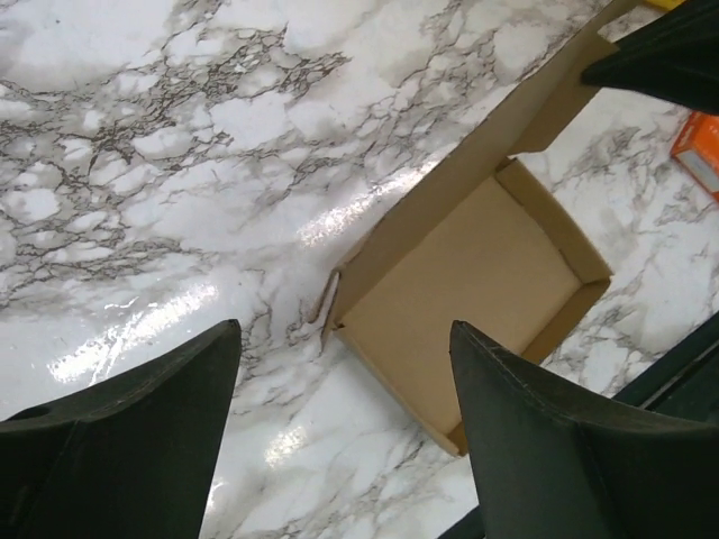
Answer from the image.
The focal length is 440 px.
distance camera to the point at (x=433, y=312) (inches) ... 14.1
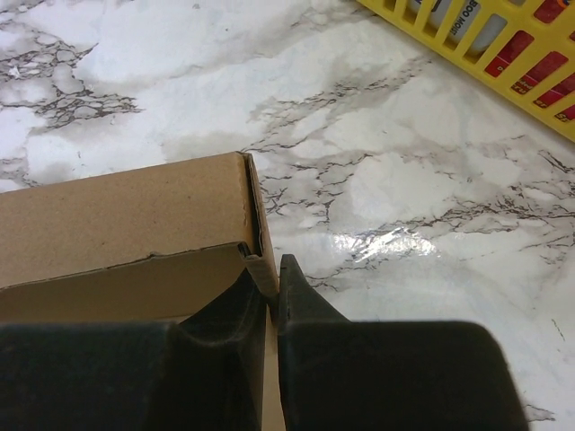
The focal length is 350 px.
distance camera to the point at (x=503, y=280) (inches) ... 8.2
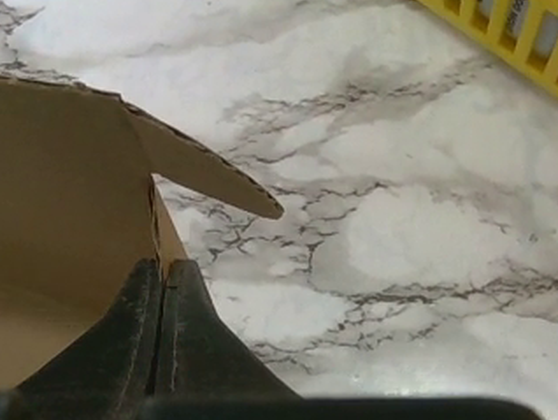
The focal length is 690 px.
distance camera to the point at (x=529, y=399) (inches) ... 10.7
